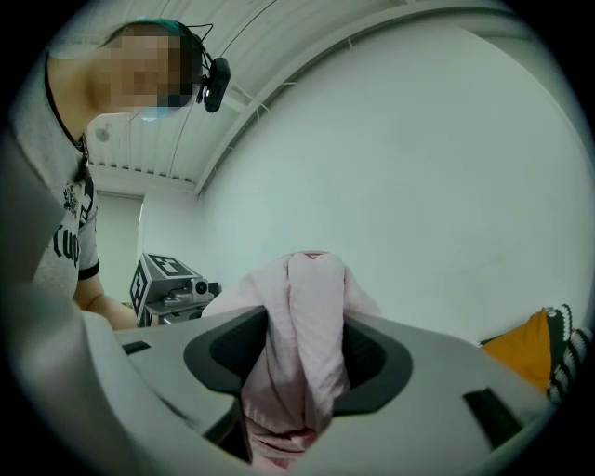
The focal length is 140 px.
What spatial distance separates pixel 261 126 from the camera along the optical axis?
3.914 ft

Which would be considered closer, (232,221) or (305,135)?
(305,135)

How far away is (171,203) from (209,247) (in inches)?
46.48

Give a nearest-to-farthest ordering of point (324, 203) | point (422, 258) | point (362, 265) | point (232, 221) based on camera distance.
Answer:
1. point (422, 258)
2. point (362, 265)
3. point (324, 203)
4. point (232, 221)

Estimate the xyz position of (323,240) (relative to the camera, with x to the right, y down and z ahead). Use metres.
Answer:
(0.129, 0.012, 0.719)

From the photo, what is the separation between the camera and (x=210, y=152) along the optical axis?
1703 mm

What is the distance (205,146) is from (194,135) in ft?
0.776

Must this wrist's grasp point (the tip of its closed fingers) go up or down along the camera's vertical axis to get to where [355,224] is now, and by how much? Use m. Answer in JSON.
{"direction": "up", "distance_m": 0.115}

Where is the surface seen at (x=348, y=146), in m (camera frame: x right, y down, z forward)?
(0.258, -0.481, 0.642)

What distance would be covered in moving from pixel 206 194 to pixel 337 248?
2.425 m

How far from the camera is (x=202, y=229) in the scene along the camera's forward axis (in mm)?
2219

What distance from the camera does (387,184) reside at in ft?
1.725

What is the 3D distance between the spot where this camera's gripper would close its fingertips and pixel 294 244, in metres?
0.741

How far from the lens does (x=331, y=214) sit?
0.700m

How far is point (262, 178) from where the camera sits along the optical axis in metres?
1.102

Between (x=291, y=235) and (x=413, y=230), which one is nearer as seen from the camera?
(x=413, y=230)

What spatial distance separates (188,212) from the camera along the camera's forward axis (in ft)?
6.901

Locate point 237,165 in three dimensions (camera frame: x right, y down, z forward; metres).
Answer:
(-0.708, -0.842, 1.444)

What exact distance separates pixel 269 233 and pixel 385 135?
911mm

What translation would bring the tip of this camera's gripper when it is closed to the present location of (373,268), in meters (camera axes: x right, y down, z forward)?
(0.323, 0.076, 0.446)

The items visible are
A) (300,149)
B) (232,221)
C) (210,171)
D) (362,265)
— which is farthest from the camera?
(210,171)

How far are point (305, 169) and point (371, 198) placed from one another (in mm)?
449

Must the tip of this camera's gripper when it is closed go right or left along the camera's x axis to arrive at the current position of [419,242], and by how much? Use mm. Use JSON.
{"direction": "right", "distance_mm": 462}

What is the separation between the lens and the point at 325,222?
71.8 cm

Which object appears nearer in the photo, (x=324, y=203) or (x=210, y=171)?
(x=324, y=203)

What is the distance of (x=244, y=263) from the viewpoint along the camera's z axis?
1199 millimetres

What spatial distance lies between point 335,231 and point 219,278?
60.27 inches
